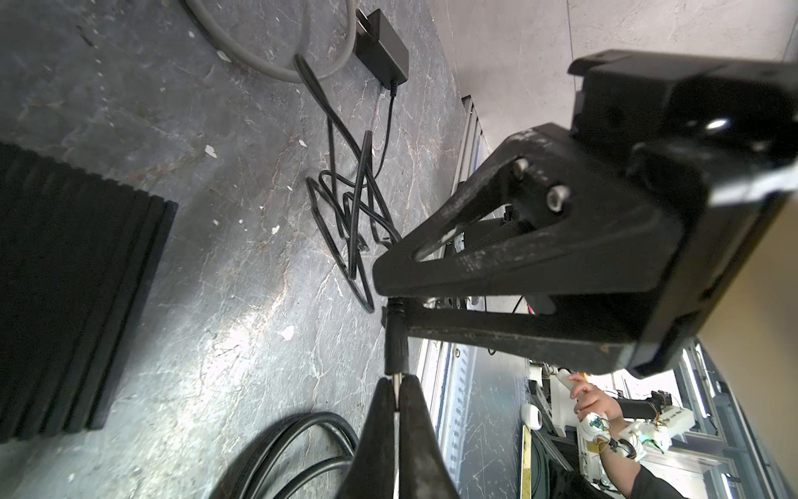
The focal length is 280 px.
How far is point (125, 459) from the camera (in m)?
0.100
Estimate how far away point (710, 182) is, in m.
0.056
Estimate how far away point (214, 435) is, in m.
0.123
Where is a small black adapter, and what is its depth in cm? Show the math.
Location: (380, 49)
Opposite edges: (360, 59), (397, 34)
Size in the image = √((397 − 360)² + (59 − 34)²) = 45 px
True size ≈ 4.2 cm
Distance from the camera = focal length × true size ÷ size in the image = 280 × 4.2 ÷ 45 = 26.1 cm
